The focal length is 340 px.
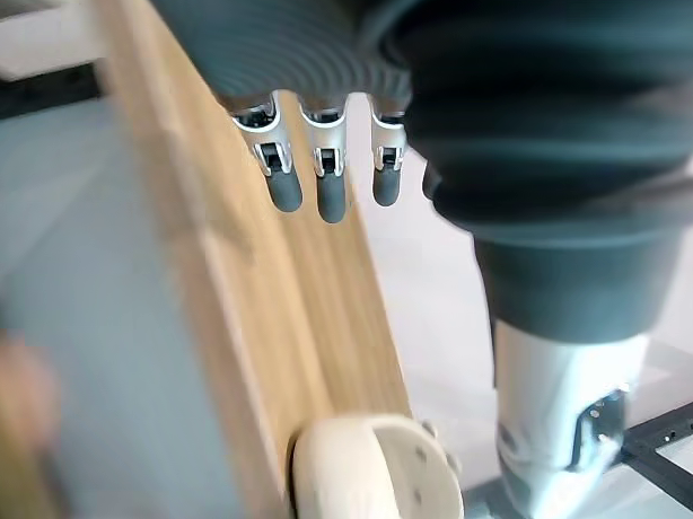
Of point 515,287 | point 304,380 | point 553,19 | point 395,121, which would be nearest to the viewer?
point 553,19

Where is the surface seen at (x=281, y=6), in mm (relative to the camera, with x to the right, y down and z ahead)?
(-11, -44, 61)

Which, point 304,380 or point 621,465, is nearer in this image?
point 304,380

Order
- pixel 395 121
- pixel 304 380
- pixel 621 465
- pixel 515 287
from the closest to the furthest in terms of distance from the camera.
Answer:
1. pixel 515 287
2. pixel 395 121
3. pixel 304 380
4. pixel 621 465

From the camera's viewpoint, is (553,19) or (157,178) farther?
(157,178)

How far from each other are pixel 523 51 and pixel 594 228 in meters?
0.025

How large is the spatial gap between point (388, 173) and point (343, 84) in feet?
0.238

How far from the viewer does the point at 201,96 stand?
0.349 feet

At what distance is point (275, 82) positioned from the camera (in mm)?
80

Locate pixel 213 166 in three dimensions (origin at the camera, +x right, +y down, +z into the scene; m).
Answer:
(-0.041, -0.029, 0.109)

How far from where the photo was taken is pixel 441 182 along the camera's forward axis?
61 mm

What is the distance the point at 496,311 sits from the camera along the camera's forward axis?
0.069 meters

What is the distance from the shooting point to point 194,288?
93 millimetres

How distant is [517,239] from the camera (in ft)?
0.179

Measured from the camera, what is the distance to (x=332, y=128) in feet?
0.393

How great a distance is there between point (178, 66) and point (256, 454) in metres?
0.108

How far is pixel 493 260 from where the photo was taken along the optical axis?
0.062 metres

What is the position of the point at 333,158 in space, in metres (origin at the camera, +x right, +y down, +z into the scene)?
(-0.005, -0.041, 0.138)

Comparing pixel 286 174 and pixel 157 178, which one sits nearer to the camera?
pixel 157 178

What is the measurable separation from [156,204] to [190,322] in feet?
0.105

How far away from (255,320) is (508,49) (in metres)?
0.107

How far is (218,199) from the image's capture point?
0.366ft

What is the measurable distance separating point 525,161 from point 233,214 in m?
0.100
